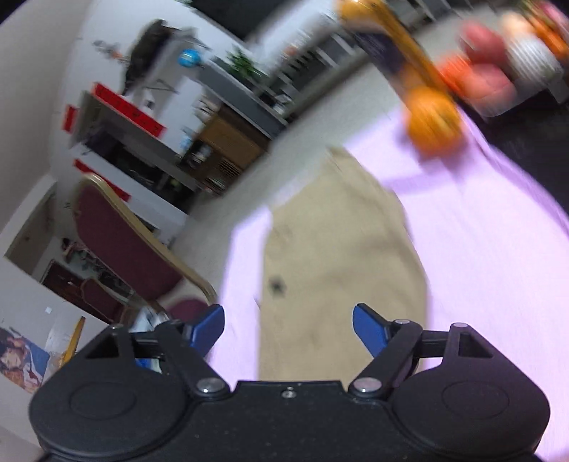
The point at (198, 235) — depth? Approx. 285 cm
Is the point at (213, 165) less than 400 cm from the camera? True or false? True
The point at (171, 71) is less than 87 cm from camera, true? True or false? False
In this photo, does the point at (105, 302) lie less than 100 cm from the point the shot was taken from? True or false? False
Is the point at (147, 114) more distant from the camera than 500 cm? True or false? False
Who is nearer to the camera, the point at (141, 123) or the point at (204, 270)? The point at (204, 270)
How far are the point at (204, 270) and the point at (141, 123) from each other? Approx. 195 cm
